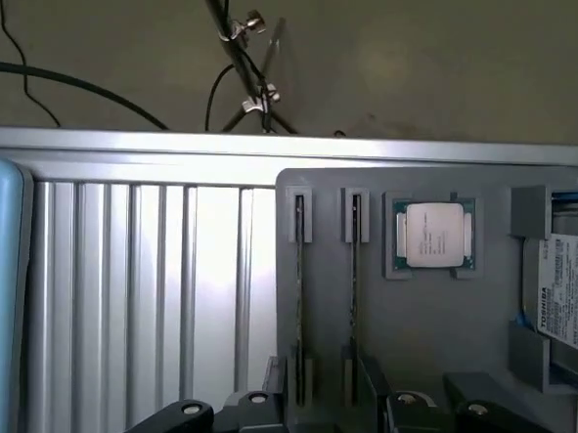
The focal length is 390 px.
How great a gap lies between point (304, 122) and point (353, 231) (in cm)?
92.8

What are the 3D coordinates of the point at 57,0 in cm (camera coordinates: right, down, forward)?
(-68.7, -64.1, 114.8)

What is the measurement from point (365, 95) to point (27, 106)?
3.283 feet

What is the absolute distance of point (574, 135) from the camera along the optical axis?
1.13 m

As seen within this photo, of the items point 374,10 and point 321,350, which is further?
point 374,10

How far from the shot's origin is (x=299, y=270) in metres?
0.25

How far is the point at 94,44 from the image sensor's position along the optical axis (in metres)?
1.14

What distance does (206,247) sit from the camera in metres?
0.28

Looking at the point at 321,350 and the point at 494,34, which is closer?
the point at 321,350

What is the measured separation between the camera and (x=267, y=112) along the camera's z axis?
2.464 feet

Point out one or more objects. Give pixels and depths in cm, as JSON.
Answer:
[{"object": "parts tray", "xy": [421, 326], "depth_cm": 26.4}]

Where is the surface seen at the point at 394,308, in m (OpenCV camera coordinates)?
(0.073, 0.064, 0.264)

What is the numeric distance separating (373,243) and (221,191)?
0.11 m

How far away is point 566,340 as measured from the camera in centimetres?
21.3

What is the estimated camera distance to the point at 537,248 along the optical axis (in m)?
0.24

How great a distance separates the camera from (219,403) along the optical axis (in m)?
0.28

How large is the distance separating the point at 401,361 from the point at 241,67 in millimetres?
435
